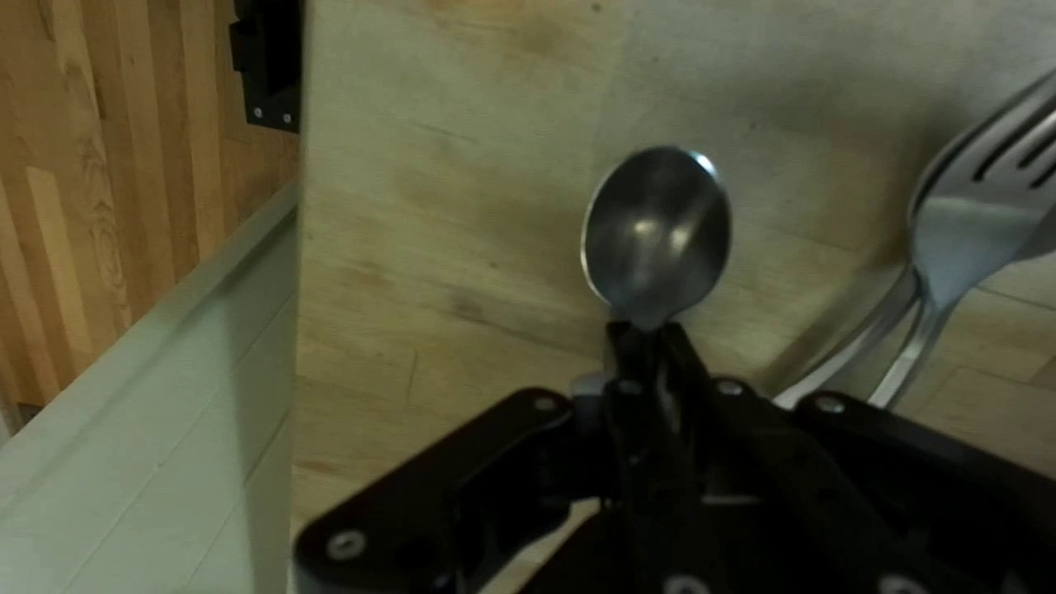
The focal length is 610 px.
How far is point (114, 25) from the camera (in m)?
1.018
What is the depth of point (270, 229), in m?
0.890
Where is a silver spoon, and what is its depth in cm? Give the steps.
Location: (657, 235)
Edge pixels: (585, 276), (724, 193)
Apparent size = sqrt((724 - 585)^2 + (276 - 193)^2) = 162 px
Real size ≈ 3.9 cm
Depth = focal length * real size / apparent size = 610 * 3.9 / 162 = 14.7 cm
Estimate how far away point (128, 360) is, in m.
0.651
